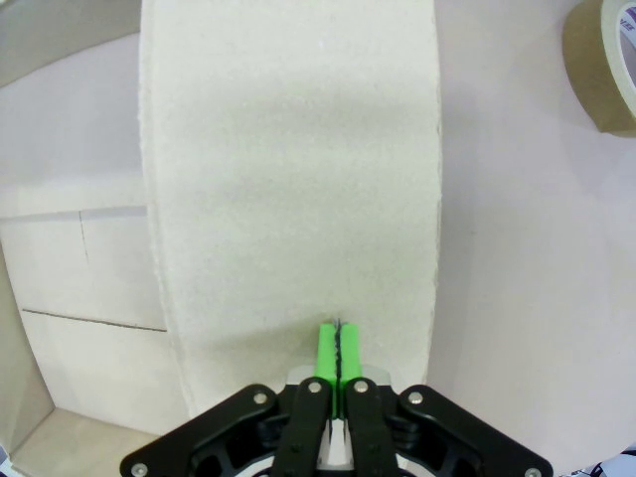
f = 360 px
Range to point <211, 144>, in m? About 0.112 metres from the camera.
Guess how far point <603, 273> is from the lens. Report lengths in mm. 216 millimetres.
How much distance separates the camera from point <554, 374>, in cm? About 24.2 centimetres from the camera.
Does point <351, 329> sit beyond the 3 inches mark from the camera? yep
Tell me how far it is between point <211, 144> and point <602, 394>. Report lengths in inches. About 15.4 inches apart.
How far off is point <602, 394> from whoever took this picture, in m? Looks like 0.247 metres.
